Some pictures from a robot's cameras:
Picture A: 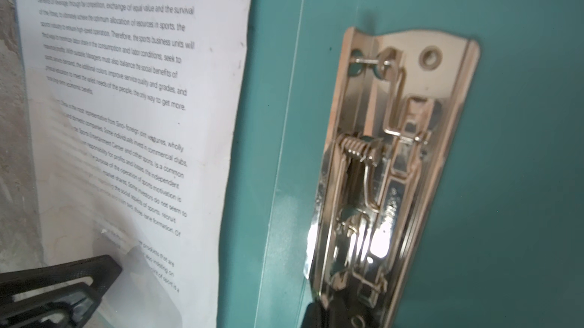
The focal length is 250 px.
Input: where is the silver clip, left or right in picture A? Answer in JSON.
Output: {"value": "right"}
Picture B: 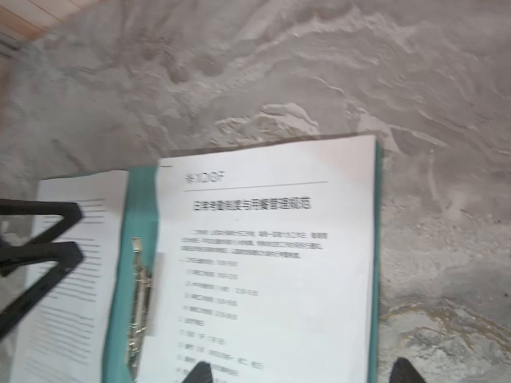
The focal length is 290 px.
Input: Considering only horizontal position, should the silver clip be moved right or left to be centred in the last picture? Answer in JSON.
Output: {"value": "right"}
